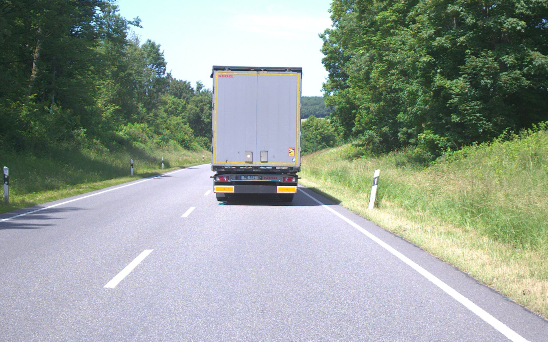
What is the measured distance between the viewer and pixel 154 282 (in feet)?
37.4

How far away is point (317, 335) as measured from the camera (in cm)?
818

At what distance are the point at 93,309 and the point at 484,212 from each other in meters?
12.1

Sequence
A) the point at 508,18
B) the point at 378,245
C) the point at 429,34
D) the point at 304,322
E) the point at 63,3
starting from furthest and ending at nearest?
the point at 63,3 > the point at 429,34 > the point at 508,18 > the point at 378,245 > the point at 304,322

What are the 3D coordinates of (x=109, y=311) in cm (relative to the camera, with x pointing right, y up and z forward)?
(-157, -138, 942)

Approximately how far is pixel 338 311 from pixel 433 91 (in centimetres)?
3474

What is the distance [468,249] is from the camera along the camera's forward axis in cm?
1539

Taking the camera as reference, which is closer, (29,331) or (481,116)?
(29,331)

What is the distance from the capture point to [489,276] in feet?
38.8

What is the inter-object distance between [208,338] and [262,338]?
0.45 m

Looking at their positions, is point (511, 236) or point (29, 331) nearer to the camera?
point (29, 331)

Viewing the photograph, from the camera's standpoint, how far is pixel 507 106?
36704 mm

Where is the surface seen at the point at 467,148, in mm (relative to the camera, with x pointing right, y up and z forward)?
(7675, 730, 38402)

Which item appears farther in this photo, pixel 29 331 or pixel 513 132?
pixel 513 132

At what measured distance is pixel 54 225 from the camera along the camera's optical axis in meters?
19.8

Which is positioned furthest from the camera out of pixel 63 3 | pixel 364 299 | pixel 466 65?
pixel 63 3

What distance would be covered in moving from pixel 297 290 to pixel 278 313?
1476mm

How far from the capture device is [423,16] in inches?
1755

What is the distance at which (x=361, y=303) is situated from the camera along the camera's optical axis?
33.1 feet

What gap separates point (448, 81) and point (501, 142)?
10.0 ft

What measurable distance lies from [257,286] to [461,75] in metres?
31.5

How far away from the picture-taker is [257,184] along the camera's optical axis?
28142 millimetres

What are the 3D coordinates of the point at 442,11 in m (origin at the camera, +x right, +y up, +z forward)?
(6.67, 6.11, 38.39)
